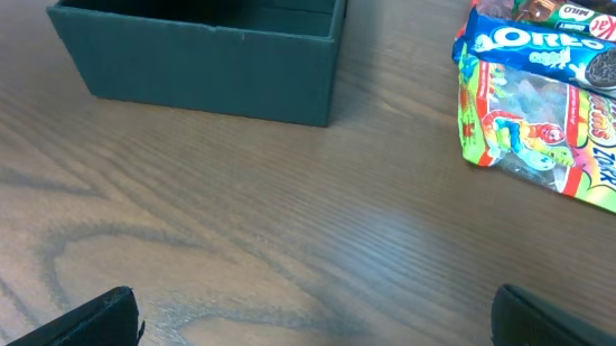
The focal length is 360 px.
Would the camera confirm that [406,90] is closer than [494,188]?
No

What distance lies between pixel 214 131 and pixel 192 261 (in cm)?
11.1

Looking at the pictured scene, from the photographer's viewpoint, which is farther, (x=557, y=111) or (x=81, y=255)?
(x=557, y=111)

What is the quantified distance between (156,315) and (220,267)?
4.3 cm

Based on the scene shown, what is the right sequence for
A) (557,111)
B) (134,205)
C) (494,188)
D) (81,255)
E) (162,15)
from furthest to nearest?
(162,15) > (557,111) > (494,188) > (134,205) > (81,255)

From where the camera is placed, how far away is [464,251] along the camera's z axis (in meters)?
0.231

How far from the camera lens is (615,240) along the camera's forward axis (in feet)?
0.790

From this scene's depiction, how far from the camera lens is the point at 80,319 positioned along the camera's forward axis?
0.240 feet

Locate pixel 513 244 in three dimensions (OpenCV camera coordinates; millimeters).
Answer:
(135, 47, 236)

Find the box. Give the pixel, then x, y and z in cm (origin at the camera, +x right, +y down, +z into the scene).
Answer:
(212, 59), at (-6.8, -8.0, 25.9)

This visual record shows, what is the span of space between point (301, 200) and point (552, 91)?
231mm

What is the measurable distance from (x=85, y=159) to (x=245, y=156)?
0.385 ft

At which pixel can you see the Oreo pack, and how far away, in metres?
(581, 55), 0.308 metres

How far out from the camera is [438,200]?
256 mm

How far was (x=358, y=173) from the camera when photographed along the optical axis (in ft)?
0.880

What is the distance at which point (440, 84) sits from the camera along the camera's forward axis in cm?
33.9

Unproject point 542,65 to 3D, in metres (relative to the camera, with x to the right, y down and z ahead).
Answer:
(0.205, -0.094, 0.316)

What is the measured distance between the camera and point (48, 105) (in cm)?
30.1

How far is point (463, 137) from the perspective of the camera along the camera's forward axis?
0.892 ft
